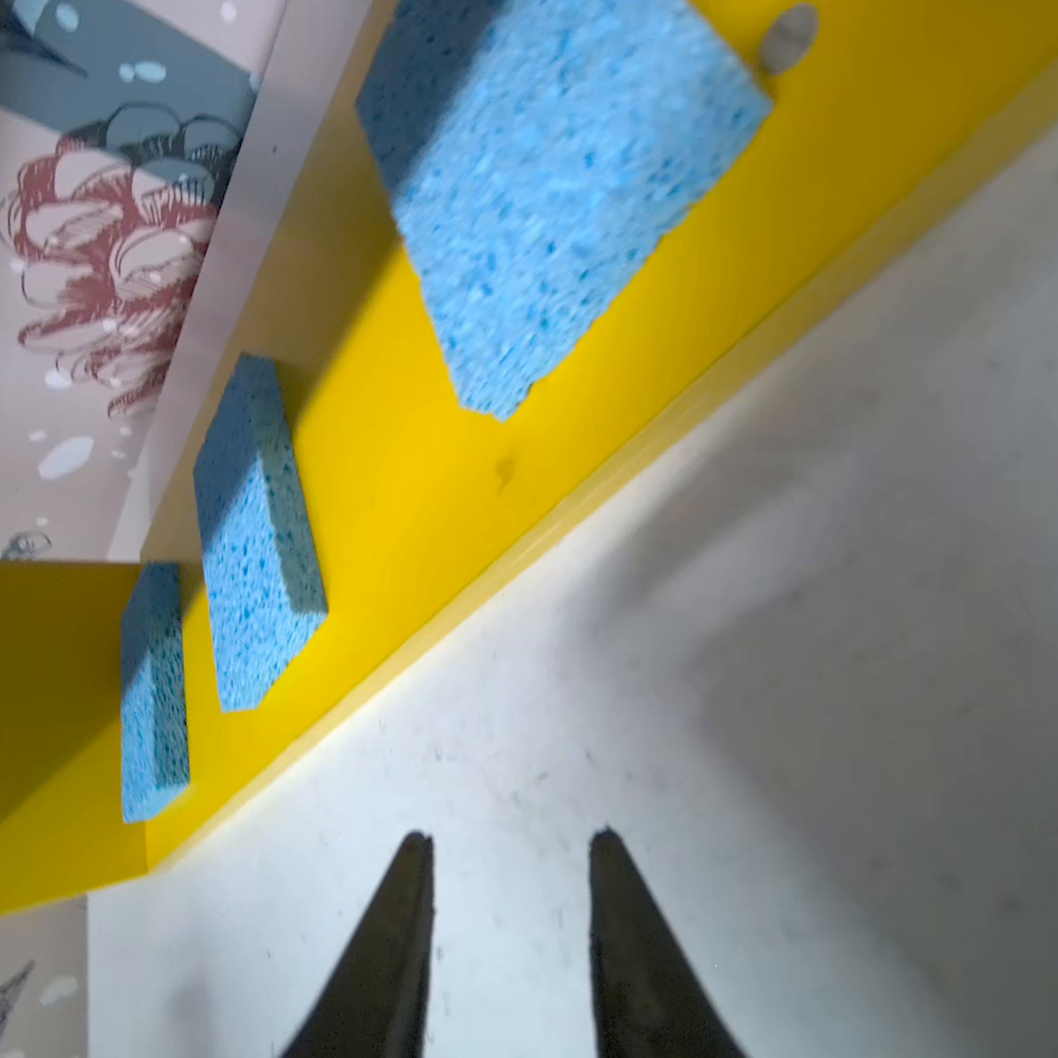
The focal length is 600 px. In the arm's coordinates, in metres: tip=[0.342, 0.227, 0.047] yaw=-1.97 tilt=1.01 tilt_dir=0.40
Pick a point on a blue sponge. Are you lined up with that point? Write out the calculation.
Blue sponge: pixel (555, 119)
Where the gripper would land if it went straight down: (652, 816)
Gap right in the image ≈ 0.003 m
Gap up in the image ≈ 0.128 m
Image right, in the arm's axes = (cos(yaw), sin(yaw)) = (cos(-1.97), sin(-1.97)) = (-0.389, -0.921)
Image up, in the arm's axes = (-sin(yaw), cos(yaw)) = (0.921, -0.389)
Move = gap right * image right + gap up * image up = 0.003 * (-0.389, -0.921) + 0.128 * (0.921, -0.389) = (0.117, -0.053) m
Target = tip + move = (0.342, 0.227) + (0.117, -0.053) = (0.459, 0.174) m
Distance to move = sqrt(0.117^2 + (-0.053)^2) = 0.128 m
Lined up (within 0.02 m)? 0.128 >= 0.02, so no
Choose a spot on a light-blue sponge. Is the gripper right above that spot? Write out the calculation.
Light-blue sponge: pixel (151, 633)
Where the gripper would land if it went straight down: (652, 816)
Gap right in the image ≈ -0.304 m
Gap up in the image ≈ 0.032 m
Image right, in the arm's axes = (cos(yaw), sin(yaw)) = (cos(-1.97), sin(-1.97)) = (-0.389, -0.921)
Image up, in the arm's axes = (-sin(yaw), cos(yaw)) = (0.921, -0.389)
Move = gap right * image right + gap up * image up = -0.304 * (-0.389, -0.921) + 0.032 * (0.921, -0.389) = (0.148, 0.268) m
Target = tip + move = (0.342, 0.227) + (0.148, 0.268) = (0.490, 0.495) m
Distance to move = sqrt(0.148^2 + 0.268^2) = 0.306 m
Lined up (within 0.02 m)? 0.306 >= 0.02, so no
